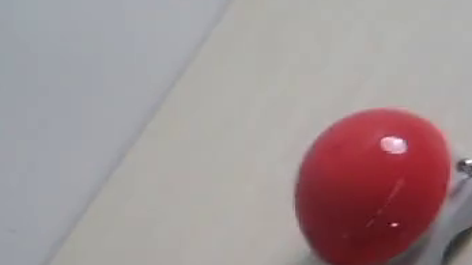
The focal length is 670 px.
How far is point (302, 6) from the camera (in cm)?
54.2
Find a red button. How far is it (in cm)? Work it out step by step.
Position in the image: (373, 184)
Endpoints: (295, 188), (446, 188)
Apparent span = 446 - 295 = 151 px
Real span ≈ 7.7 cm
Distance from the camera = focal length × real span / apparent span = 670 × 7.7 / 151 = 34.2 cm
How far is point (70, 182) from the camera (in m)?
0.59
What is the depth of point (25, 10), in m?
0.52
